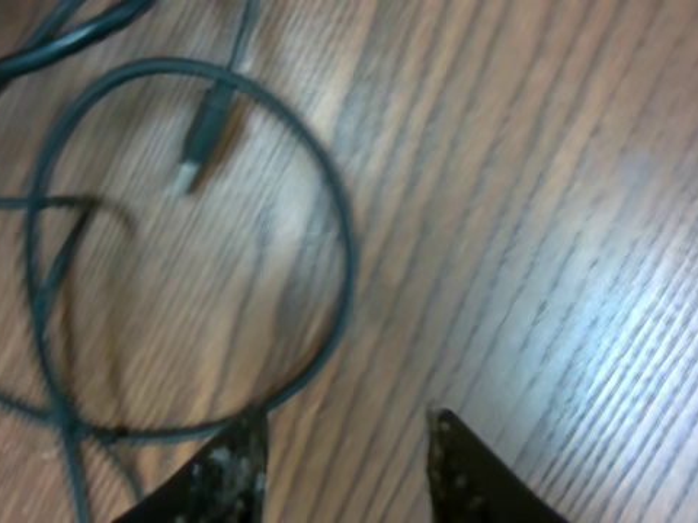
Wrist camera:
The surface at (653,241) is how far from the surface at (681,95)?
Answer: 0.044m.
Estimate the camera's range to the surface at (653,241).
Answer: 0.144m.
Could you estimate how far the surface at (448,53) is from the camera?
Answer: 0.139m.
Give me the depth of the surface at (121,35).
Answer: 0.143m.
